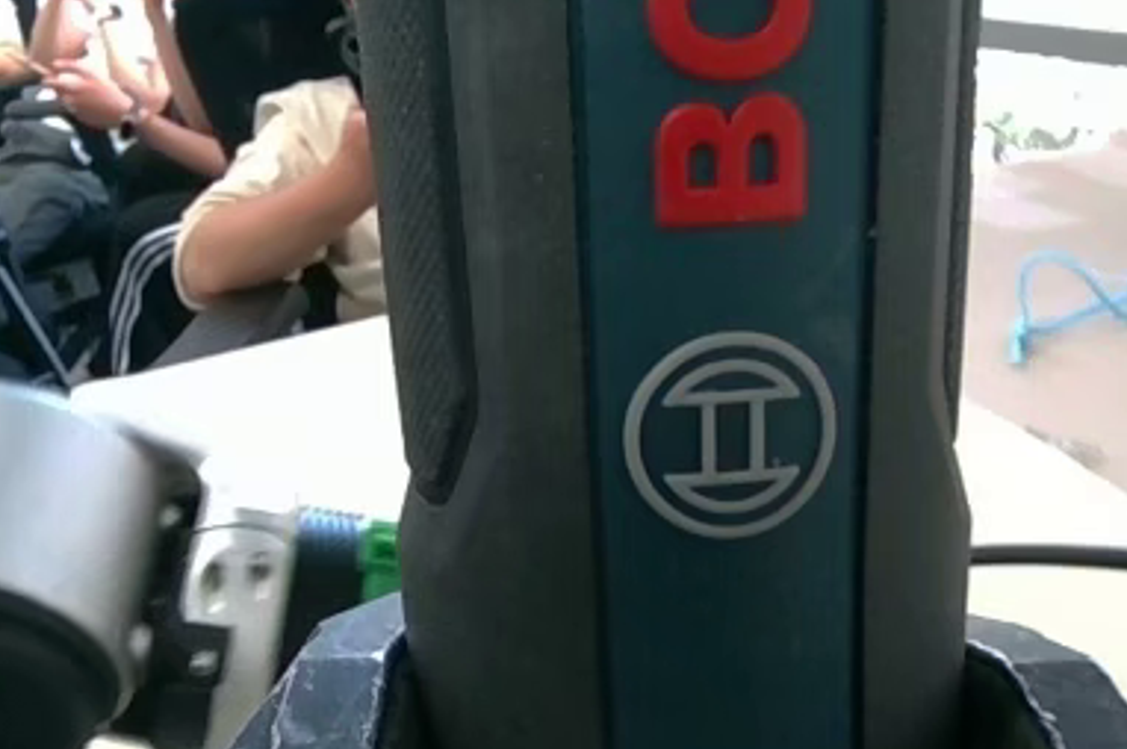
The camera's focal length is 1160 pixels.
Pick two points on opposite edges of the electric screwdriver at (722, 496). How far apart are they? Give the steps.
Physical size ≈ 3.2 cm
Edge pixels: (411, 496), (963, 496)
Apparent size = 963 − 411 = 552 px
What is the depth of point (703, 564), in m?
0.063
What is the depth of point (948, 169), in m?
0.062
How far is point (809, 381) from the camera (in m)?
0.061
